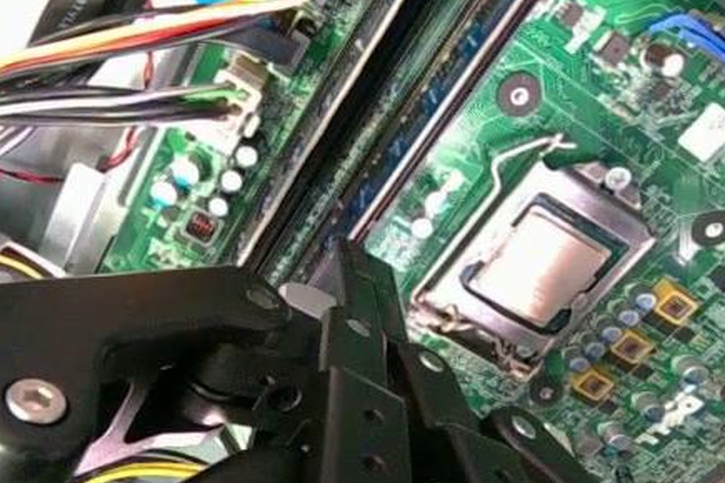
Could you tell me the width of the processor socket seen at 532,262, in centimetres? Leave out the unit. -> 6.6
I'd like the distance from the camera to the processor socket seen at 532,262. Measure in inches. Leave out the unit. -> 7.9
